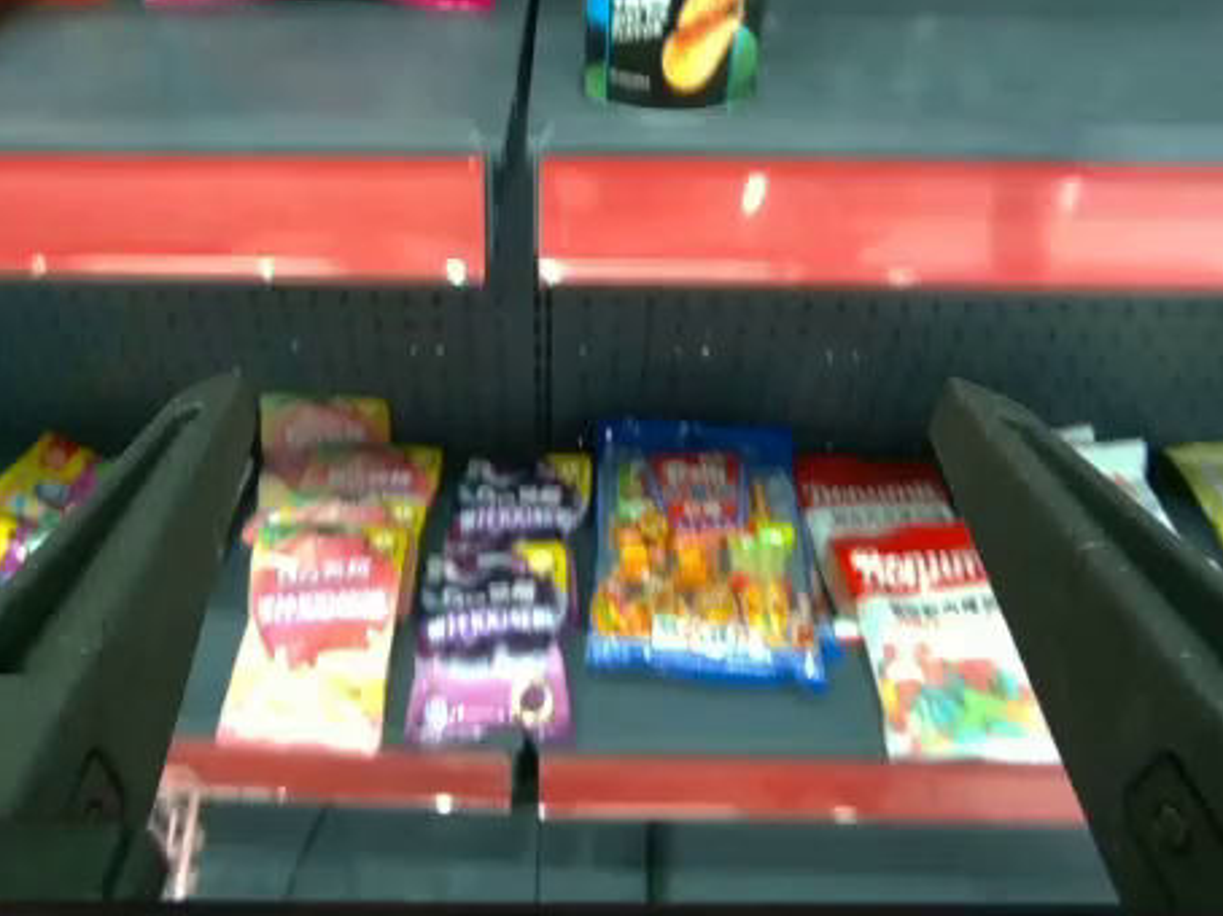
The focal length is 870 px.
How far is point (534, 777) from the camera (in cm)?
57.4
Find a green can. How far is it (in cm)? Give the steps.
Pixel: (674, 22)
Endpoints: (585, 28), (758, 28)
Size in the image = 758 - 585 = 173 px
Actual size ≈ 5.9 cm
Depth = focal length × actual size / size in the image = 870 × 5.9 / 173 = 29.7 cm
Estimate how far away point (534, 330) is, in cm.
68.6
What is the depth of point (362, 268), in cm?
30.0
